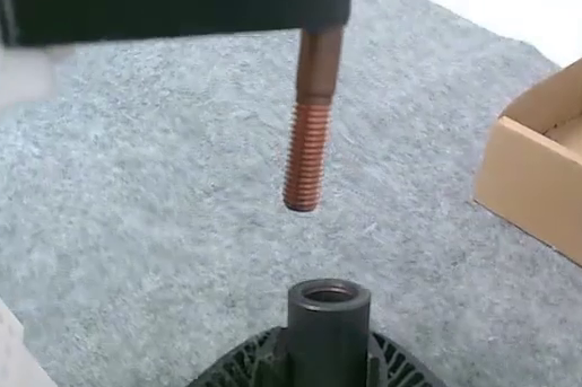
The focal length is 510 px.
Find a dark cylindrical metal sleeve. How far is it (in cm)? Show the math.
Position in the image: (328, 309)
Opposite edges: (289, 363), (366, 365)
Apparent size = sqrt((366 - 289)**2 + (365 - 363)**2) = 77 px
Physical size ~ 1.9 cm
Distance from the camera = focal length * physical size / apparent size = 510 * 1.9 / 77 = 12.6 cm
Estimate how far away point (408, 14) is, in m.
0.55
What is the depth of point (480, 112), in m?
0.43
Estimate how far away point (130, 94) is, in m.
0.42
